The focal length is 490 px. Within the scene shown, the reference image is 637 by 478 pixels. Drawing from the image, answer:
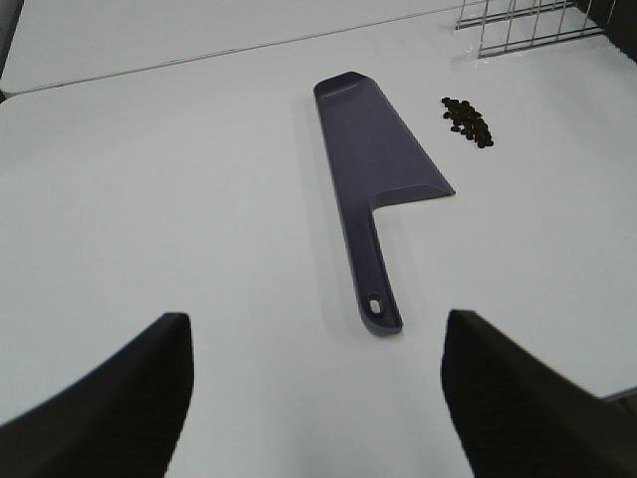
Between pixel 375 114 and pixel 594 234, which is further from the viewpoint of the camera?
pixel 375 114

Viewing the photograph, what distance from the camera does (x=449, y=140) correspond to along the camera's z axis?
21.58 inches

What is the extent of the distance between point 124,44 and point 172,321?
0.731m

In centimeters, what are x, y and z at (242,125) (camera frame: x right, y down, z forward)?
(-8.9, -11.0, 59.1)

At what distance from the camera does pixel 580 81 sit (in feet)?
1.977

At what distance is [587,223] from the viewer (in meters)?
0.460

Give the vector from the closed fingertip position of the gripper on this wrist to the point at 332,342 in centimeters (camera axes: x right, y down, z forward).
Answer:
(1.3, 7.0, 27.8)

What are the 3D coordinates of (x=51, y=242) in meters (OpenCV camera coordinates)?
(-0.263, 0.025, 0.490)

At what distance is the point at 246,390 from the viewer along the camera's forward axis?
14.88 inches

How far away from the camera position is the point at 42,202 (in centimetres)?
52.8

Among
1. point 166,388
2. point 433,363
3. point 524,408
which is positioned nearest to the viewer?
point 524,408

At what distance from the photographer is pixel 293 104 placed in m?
0.614

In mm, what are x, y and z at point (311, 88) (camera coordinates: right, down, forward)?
(-7, -166, 634)

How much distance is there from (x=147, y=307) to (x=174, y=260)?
0.052 meters

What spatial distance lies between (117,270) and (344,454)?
264 mm

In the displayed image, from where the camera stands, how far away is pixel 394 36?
27.62 inches

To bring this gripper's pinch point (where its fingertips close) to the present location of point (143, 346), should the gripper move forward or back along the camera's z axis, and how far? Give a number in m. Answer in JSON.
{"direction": "back", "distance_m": 0.024}

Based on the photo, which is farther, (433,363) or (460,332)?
(433,363)

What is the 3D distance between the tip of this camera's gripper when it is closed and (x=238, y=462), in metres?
0.269

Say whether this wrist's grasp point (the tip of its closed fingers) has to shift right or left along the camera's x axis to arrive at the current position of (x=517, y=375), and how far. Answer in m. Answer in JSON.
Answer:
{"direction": "right", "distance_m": 0.035}

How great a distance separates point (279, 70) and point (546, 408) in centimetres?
63.7

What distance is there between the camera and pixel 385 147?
54.1 centimetres

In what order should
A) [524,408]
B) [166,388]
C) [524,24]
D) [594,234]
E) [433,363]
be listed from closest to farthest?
[524,408] < [166,388] < [433,363] < [594,234] < [524,24]

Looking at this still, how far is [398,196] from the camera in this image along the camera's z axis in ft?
1.626

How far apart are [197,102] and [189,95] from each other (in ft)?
0.068

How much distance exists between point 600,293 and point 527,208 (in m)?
0.102
